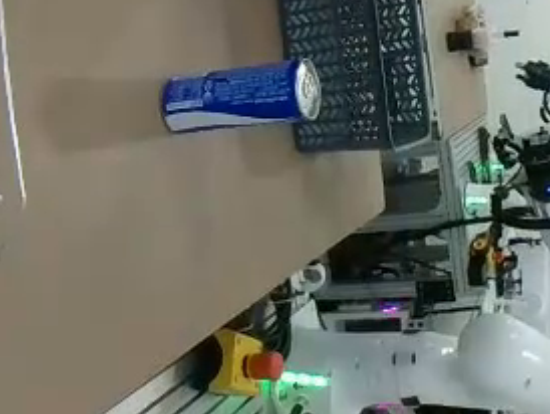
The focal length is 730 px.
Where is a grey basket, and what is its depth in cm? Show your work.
Pixel: (354, 25)
Endpoints: (285, 48), (422, 33)
Size in pixels = √((422 − 285)² + (48 − 33)²) = 138 px
True size ≈ 16.5 cm
Depth = focal length × true size ÷ size in pixels = 730 × 16.5 ÷ 138 = 87.3 cm
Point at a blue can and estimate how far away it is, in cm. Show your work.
Pixel: (278, 91)
Endpoints: (238, 70), (244, 126)
Size in pixels = √((244 − 238)² + (126 − 70)²) = 56 px
True size ≈ 4.8 cm
Depth = focal length × true size ÷ size in pixels = 730 × 4.8 ÷ 56 = 62.6 cm
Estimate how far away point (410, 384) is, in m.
1.019
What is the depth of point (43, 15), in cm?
48.0
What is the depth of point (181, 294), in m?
0.637
